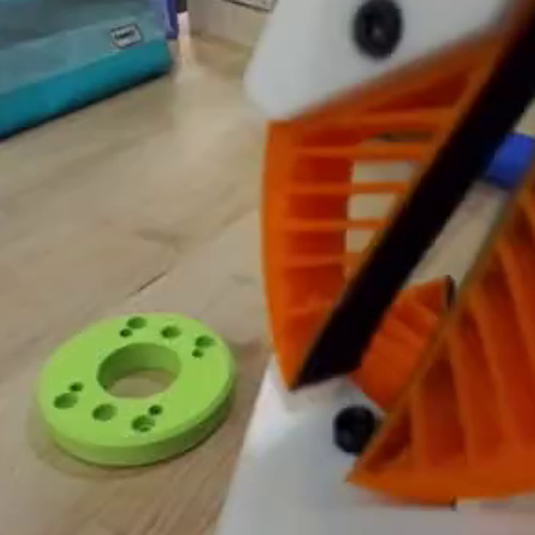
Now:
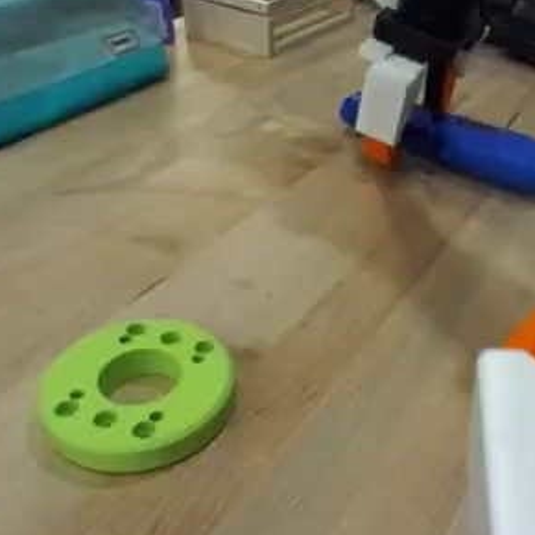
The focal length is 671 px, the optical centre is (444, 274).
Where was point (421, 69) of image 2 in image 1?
hidden
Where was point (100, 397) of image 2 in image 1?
[100, 390]
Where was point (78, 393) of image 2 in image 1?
[78, 386]
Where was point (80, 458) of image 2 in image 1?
[78, 451]
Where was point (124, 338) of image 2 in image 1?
[125, 331]
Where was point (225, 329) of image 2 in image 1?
[226, 324]
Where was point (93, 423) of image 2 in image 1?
[92, 416]
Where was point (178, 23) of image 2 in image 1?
[181, 17]
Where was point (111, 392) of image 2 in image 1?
[111, 385]
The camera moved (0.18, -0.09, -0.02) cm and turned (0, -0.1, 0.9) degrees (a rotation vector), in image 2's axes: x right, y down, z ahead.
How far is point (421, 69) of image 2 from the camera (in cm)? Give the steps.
In image 1: hidden, so can't triangulate
Estimated depth ≈ 51.6 cm
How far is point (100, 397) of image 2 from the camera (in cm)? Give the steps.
In image 1: (100, 390)
Lens distortion: small
With the camera's turn undone = (100, 390) rotated by (0, 0.1, -0.9) degrees = (103, 395)
Disparity in x = 103 - 100 = 3 px, too small to triangulate
Estimated depth ≈ 32.1 cm
